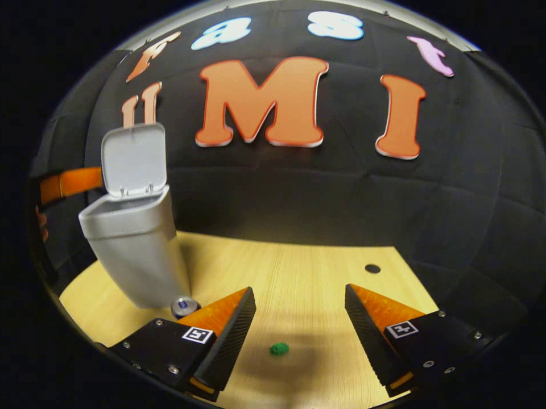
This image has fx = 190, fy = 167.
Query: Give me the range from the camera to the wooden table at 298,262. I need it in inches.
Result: 19.3 inches.
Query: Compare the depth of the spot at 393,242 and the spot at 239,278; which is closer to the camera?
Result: The spot at 239,278.
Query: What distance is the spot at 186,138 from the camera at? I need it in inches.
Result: 20.3 inches.
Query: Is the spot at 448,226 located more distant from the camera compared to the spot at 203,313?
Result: Yes.
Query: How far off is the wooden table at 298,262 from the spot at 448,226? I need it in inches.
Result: 25.7 inches.
